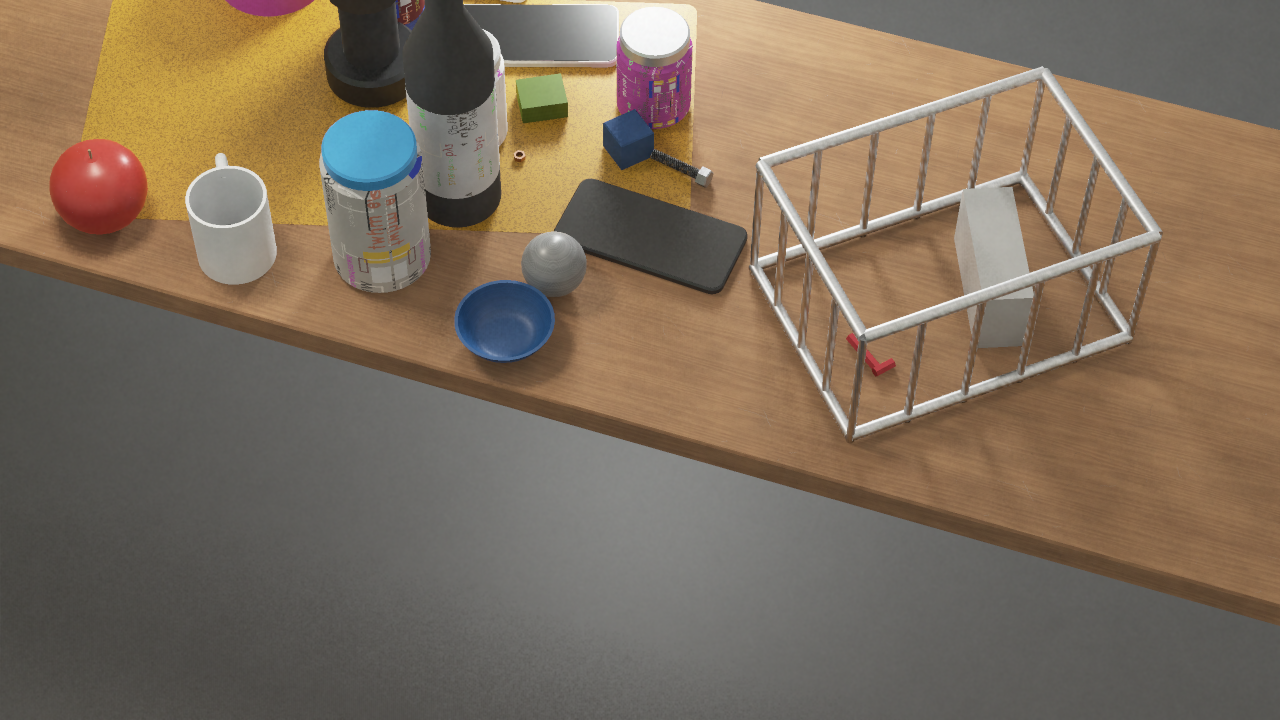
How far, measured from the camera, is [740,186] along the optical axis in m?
2.253

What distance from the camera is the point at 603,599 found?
2.708 meters

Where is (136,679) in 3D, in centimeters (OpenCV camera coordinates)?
(-53.3, 33.8, 264.7)

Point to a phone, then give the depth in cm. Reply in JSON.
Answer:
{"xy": [653, 235], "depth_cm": 220.8}

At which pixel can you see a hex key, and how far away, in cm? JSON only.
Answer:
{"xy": [871, 359], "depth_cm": 213.1}

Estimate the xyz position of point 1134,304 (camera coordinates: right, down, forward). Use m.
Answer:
(0.417, -0.047, 2.111)

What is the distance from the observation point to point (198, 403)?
2.855 meters

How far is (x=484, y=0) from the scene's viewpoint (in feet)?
7.824

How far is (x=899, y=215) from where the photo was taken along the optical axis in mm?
2219

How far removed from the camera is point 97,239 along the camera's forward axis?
2.211 meters

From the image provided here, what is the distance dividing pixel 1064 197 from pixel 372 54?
63.8 centimetres

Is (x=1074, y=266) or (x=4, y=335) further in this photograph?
(x=4, y=335)

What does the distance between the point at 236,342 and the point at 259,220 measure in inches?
31.09

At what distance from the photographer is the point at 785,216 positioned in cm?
204.6

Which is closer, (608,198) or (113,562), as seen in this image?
(608,198)

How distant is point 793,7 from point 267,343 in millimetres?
831

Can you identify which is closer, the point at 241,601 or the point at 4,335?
the point at 241,601

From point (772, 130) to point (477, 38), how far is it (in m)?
0.344

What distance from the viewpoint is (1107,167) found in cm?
207.5
